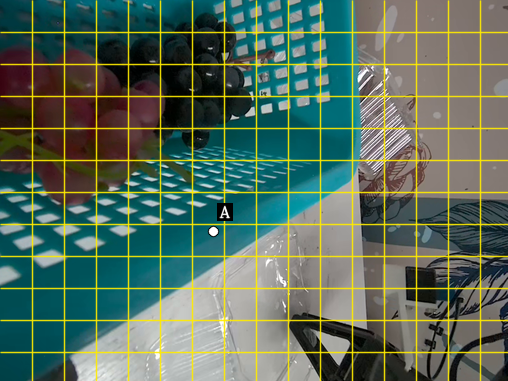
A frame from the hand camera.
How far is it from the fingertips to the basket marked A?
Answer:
~4.0cm
